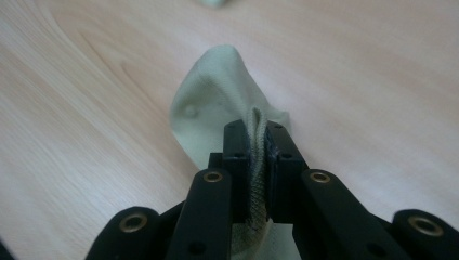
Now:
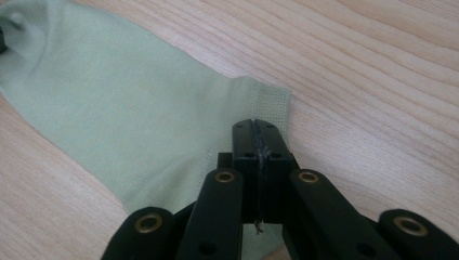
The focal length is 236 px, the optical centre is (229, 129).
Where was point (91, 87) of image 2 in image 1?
hidden
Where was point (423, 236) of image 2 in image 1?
on the gripper
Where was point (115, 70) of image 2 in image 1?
hidden
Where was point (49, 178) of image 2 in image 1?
out of view
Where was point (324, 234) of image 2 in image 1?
on the gripper
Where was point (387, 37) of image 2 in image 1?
out of view
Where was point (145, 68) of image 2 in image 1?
hidden
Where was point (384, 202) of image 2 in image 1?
out of view
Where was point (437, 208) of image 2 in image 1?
out of view
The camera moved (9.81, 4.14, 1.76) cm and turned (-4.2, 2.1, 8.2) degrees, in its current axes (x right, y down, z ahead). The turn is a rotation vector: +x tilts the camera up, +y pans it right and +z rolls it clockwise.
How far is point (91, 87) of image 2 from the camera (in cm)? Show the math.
Match in image 1: hidden, so can't triangulate
Estimated depth ≈ 12.6 cm
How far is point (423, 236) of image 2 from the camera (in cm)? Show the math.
Match in image 1: it moves with the camera, so can't triangulate
Estimated depth ≈ 5.2 cm
